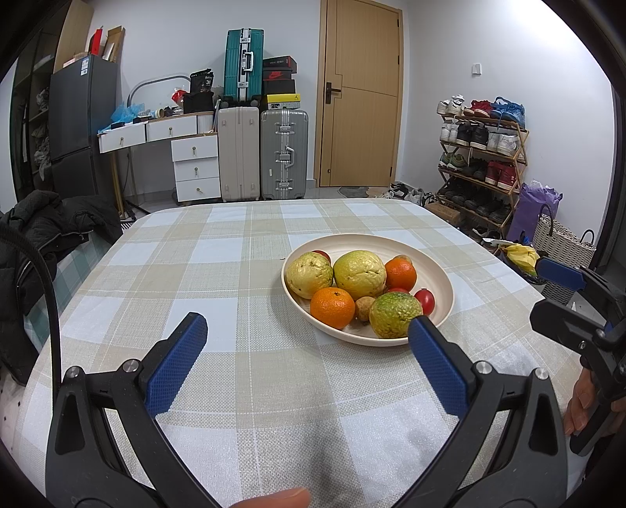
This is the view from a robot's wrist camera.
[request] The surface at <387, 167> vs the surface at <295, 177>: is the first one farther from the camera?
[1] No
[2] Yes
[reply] 2
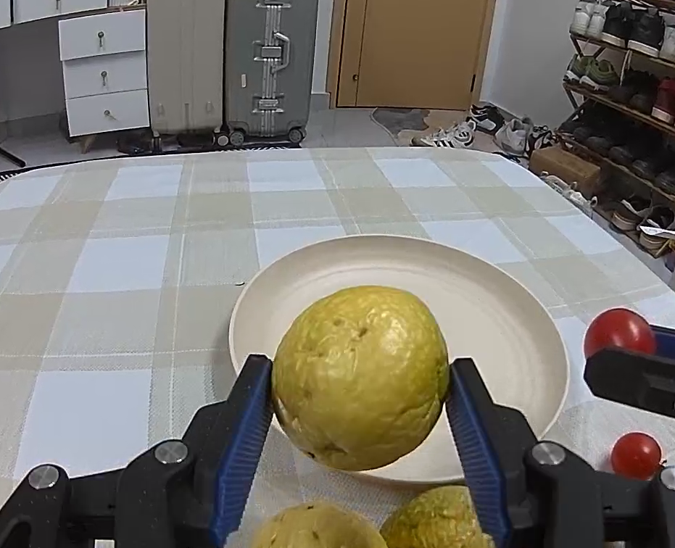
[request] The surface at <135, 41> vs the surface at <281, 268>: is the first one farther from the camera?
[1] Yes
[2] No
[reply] 1
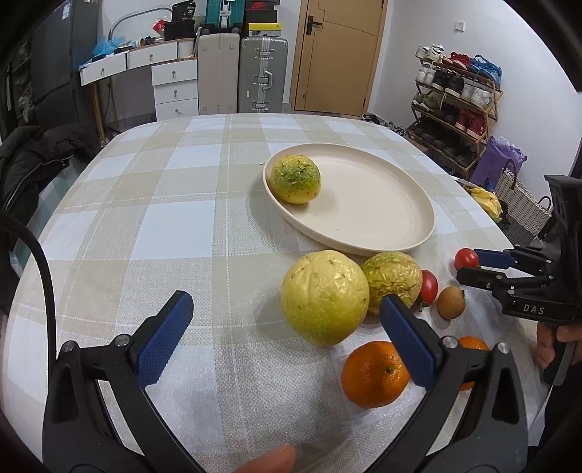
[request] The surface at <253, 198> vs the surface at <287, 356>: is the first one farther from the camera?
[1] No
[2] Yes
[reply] 2
